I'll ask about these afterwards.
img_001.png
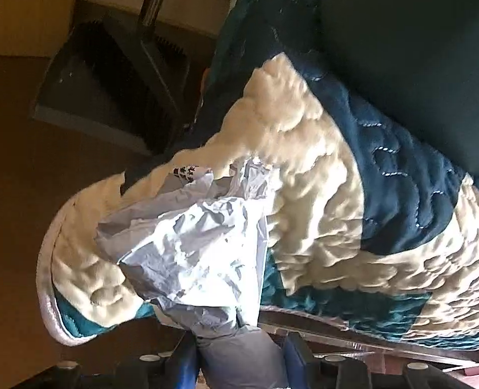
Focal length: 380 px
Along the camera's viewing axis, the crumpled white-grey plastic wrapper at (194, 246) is 0.11m out.
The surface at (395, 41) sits 0.17m from the camera.
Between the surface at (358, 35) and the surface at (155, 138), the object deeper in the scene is the surface at (155, 138).
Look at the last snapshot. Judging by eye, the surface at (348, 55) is 0.19m from the camera.
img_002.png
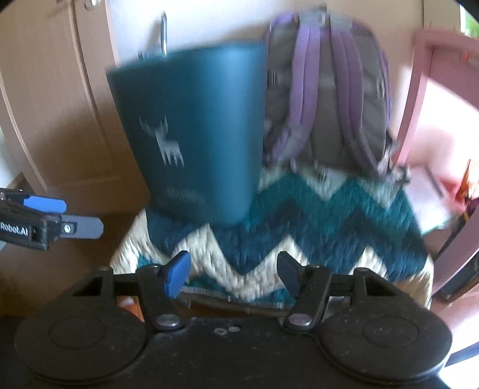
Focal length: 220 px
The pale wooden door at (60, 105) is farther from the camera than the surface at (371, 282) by 0.51m.
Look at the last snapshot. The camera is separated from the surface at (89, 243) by 0.89m.
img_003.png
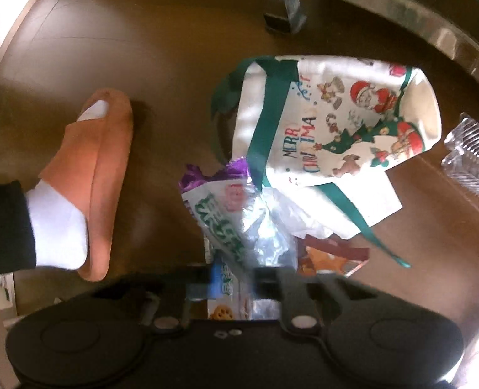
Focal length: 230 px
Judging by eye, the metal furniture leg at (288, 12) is 0.18m from the camera.
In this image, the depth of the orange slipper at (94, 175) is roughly 0.23m.
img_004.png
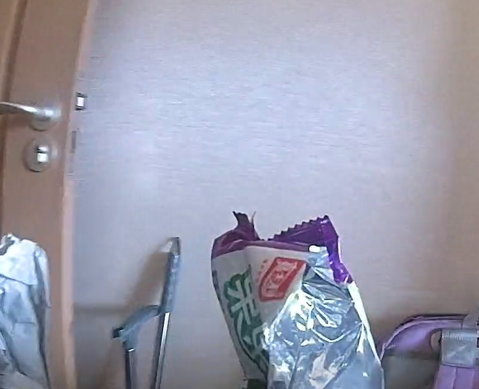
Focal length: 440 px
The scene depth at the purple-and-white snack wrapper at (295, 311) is 0.13m.
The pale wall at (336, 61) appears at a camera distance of 0.61m.
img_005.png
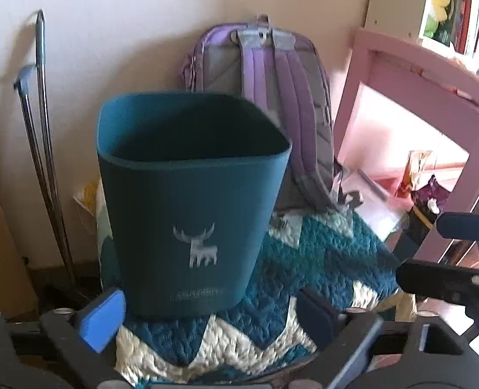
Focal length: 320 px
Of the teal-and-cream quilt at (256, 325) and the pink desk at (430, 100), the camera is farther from the pink desk.
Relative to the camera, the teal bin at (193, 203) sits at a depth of 0.33m.
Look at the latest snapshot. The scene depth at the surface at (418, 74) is 0.66m.
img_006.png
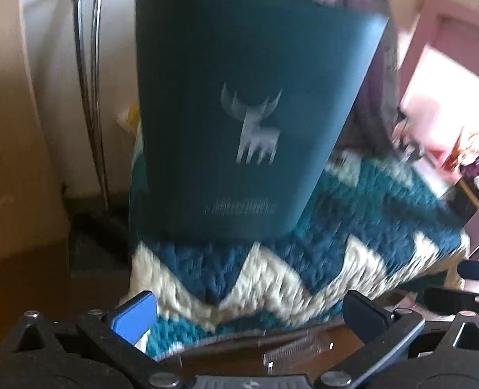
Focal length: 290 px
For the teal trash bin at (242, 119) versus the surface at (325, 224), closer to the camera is the teal trash bin at (242, 119).
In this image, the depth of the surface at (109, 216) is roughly 0.73m.
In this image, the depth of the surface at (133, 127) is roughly 0.64m.
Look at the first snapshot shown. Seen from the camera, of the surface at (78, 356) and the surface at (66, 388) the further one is the surface at (78, 356).
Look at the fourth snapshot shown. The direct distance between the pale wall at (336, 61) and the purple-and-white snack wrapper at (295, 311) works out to 0.55m.
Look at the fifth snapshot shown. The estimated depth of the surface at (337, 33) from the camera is 0.79m.
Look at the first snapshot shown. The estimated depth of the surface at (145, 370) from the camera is 0.09m.
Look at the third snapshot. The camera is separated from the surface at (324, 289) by 0.07m.
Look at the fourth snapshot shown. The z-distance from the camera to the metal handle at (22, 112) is 0.58m.
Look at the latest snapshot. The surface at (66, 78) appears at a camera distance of 0.56m.
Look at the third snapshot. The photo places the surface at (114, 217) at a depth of 0.26m.
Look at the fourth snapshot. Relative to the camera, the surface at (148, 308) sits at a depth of 0.67m.
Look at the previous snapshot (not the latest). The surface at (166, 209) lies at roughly 0.33m from the camera.
